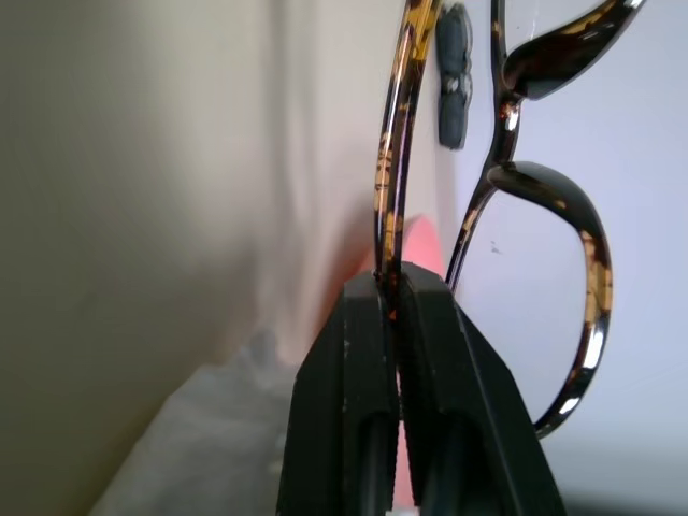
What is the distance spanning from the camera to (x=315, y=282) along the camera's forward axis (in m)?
0.170

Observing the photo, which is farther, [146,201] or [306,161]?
[306,161]

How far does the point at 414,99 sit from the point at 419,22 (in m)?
0.013

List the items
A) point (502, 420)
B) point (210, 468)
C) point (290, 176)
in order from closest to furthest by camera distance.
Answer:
point (502, 420) < point (210, 468) < point (290, 176)

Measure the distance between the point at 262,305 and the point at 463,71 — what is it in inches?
13.90

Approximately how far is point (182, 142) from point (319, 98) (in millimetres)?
79

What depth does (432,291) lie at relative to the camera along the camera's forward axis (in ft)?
0.254

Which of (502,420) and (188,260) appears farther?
(188,260)

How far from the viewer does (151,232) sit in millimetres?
89

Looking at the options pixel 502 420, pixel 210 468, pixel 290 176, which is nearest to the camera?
pixel 502 420

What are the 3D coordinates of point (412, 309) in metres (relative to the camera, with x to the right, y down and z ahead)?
(0.013, 0.009, 0.076)

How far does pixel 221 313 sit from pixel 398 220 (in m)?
0.053

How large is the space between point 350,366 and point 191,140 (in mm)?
66

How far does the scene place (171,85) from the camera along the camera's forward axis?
0.093 meters

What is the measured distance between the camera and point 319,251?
0.569 ft

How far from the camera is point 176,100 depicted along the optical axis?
3.71 inches

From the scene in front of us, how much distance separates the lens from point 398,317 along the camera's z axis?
0.272 ft

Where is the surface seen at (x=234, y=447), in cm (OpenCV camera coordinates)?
(-2.2, 4.0, 8.9)

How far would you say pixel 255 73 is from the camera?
12.3cm

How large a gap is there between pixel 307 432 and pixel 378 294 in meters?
0.028

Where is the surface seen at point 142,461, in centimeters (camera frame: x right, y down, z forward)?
(-3.7, 3.9, 7.9)

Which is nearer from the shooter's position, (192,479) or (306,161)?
(192,479)

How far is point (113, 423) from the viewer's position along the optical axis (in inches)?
3.11
